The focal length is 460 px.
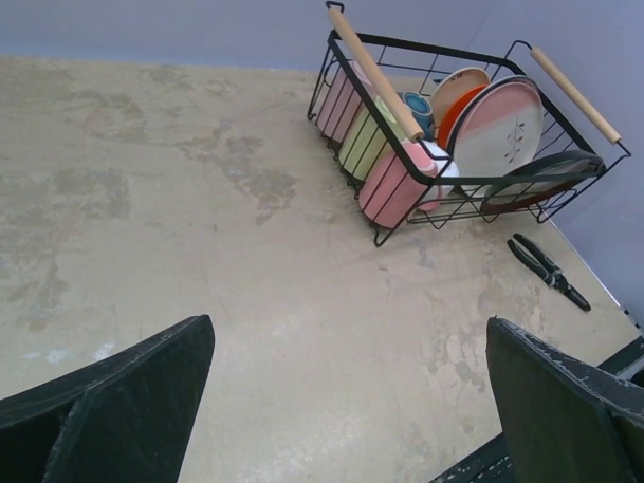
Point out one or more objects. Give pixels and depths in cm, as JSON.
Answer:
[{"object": "rack", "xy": [371, 70], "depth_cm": 55.8}]

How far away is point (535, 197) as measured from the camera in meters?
0.76

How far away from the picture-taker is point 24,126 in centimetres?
58.6

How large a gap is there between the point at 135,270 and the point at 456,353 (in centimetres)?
40.0

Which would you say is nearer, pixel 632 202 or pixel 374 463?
pixel 374 463

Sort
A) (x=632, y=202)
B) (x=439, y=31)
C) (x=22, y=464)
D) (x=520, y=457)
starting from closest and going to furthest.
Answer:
(x=22, y=464)
(x=520, y=457)
(x=632, y=202)
(x=439, y=31)

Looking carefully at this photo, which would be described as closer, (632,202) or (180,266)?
(180,266)

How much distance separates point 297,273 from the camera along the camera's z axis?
582mm

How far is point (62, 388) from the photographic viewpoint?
0.09 m

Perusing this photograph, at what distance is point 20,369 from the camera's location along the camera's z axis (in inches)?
16.64

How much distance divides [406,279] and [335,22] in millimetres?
359

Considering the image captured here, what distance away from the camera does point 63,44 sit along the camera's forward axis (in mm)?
682

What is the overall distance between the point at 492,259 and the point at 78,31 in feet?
2.29

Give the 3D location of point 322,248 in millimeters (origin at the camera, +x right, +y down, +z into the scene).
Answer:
(2, 10, 620)

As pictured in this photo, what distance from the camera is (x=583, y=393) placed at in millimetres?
78

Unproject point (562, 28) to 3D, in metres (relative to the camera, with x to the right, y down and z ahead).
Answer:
(0.466, -0.415, 0.841)

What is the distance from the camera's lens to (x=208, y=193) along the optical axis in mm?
614

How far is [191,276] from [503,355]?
17.91 inches
